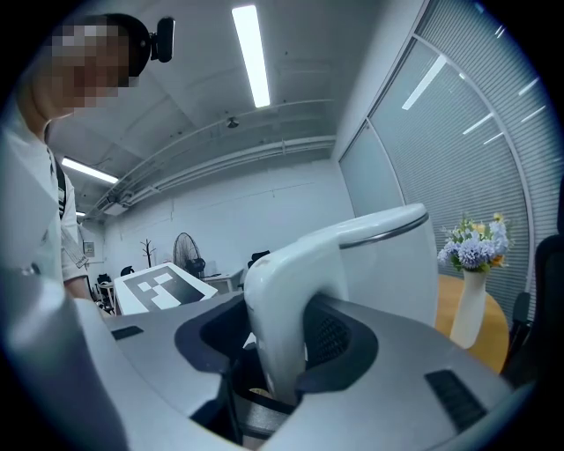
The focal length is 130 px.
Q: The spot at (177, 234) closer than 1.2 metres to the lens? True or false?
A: False.
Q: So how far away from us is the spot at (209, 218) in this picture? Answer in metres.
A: 2.47
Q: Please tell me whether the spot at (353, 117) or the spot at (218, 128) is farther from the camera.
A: spot at (218, 128)
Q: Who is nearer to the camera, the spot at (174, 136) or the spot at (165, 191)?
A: spot at (174, 136)
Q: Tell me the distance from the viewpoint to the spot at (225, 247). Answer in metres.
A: 2.38
